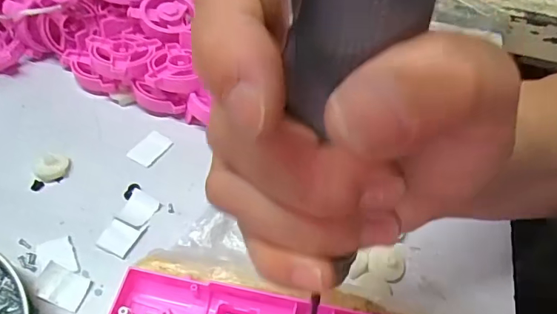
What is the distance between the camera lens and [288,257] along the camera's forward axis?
0.415ft

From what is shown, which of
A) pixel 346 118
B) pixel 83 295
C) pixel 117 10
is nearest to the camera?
pixel 346 118

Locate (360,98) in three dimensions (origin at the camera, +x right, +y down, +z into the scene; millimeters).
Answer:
(16, -12, 91)

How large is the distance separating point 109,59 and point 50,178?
0.10 m

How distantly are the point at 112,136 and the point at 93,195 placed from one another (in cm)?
5.2

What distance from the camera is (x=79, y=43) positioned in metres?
0.37

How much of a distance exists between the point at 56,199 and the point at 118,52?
0.12 meters

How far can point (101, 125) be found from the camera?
35.5 cm

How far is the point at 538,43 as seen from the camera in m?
0.47

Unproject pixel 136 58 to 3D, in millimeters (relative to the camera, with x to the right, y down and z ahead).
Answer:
(-110, -76, 359)

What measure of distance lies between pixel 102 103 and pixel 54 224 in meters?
0.11

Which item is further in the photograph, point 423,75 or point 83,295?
point 83,295

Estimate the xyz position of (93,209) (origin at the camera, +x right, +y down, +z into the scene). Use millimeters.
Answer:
(-123, 35, 309)

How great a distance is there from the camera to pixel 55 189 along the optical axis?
317mm

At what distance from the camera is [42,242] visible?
292 millimetres

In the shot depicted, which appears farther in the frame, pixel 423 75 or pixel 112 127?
pixel 112 127

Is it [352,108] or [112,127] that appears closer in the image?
[352,108]

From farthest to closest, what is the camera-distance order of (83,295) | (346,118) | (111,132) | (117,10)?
(117,10) → (111,132) → (83,295) → (346,118)

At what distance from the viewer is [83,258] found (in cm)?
28.7

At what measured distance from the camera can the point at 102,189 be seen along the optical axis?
0.32 m

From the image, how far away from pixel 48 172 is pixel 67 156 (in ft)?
0.07

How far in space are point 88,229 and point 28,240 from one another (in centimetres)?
3.6

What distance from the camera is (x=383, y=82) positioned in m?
0.09
